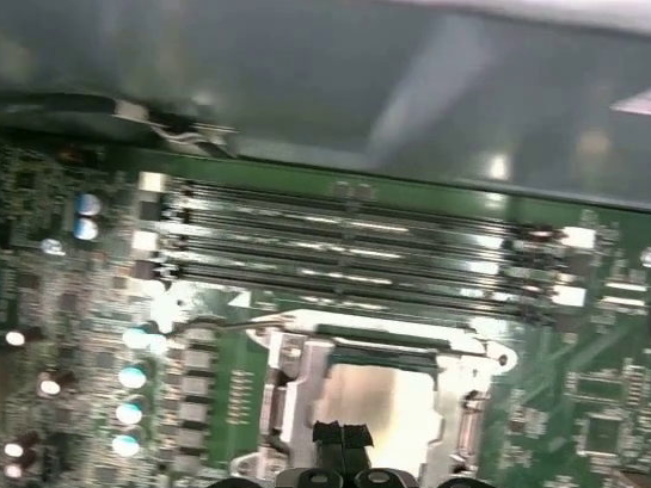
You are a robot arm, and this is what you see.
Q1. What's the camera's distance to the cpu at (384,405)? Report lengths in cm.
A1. 17.7 centimetres.

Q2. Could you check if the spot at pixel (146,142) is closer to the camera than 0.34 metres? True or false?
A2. True.

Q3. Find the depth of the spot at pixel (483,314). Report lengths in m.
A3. 0.184 metres.

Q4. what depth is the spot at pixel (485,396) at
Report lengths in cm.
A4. 18.1 centimetres.

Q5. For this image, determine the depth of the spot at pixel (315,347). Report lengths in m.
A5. 0.177 metres.

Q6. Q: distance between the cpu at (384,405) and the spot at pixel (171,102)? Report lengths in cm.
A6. 12.8 centimetres.

